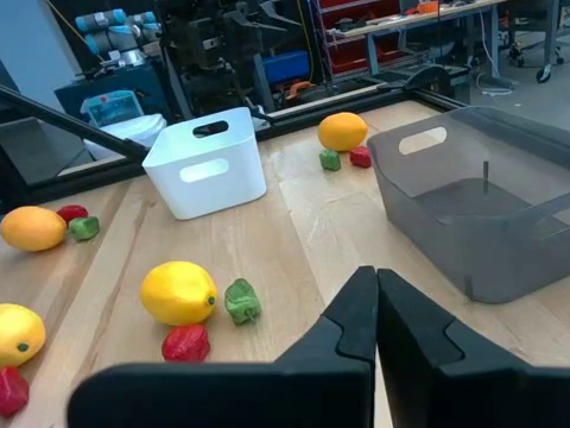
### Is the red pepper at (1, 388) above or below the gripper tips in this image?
below

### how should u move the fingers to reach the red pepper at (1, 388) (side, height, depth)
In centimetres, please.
25.5 cm to the left / 15.5 cm down / 11.6 cm forward

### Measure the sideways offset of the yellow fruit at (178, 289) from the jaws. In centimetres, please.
13.9 cm to the left

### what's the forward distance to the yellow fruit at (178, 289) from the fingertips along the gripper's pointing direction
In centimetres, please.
16.5 cm

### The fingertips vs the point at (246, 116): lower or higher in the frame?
lower

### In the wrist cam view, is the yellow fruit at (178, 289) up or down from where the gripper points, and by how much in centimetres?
10.3 cm down

